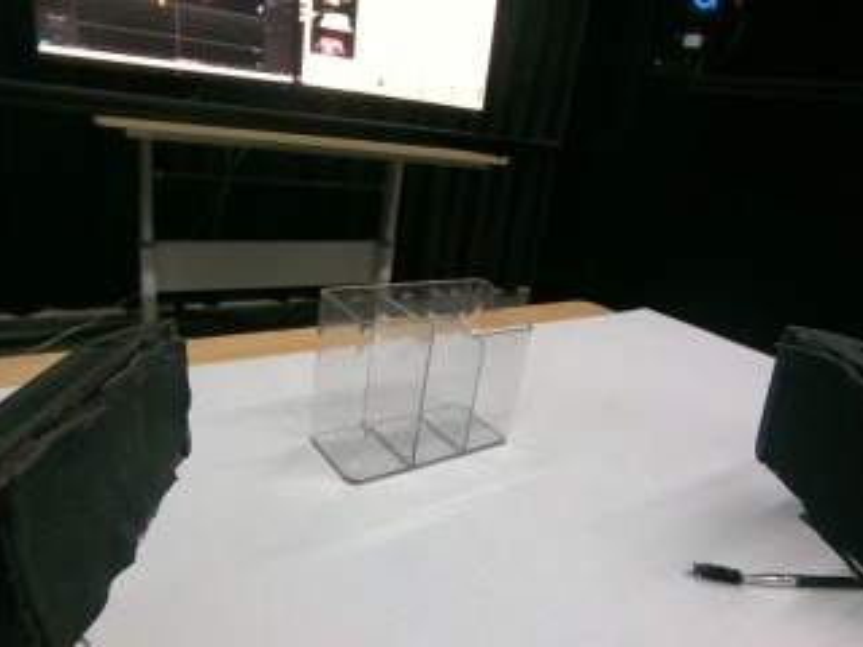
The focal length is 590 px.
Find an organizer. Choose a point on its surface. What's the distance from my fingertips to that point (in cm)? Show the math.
Where the fingertips would meet: pixel (468, 362), depth ≈ 11.4 cm
Organizer: pixel (419, 357), depth ≈ 33.3 cm
Ahead = object depth - fingertip depth = 33.3 - 11.4 = 21.9 cm
Right of the fingertips ≈ -0.9 cm
Down from the fingertips ≈ 1.1 cm
Distance = sqrt(ahead^2 + right^2 + down^2) = sqrt(21.9^2 + (-0.9)^2 + 1.1^2) = 21.9 cm
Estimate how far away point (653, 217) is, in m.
1.52
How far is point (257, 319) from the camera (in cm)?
221.2
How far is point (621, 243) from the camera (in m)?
1.62
